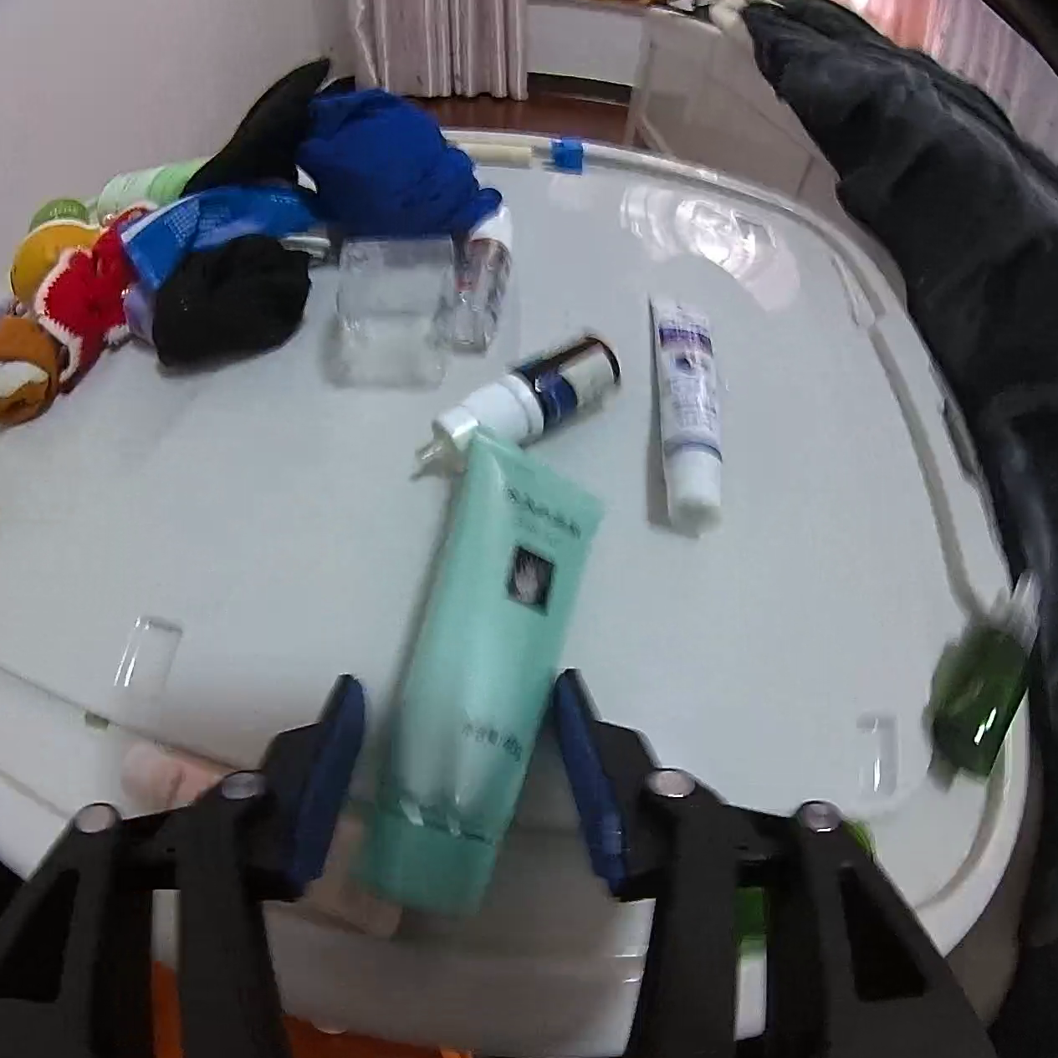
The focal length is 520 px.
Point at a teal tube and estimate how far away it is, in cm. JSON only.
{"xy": [476, 687], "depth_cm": 11.2}
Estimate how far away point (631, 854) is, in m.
0.07
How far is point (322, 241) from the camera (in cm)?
18.7
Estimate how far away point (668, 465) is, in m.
0.15
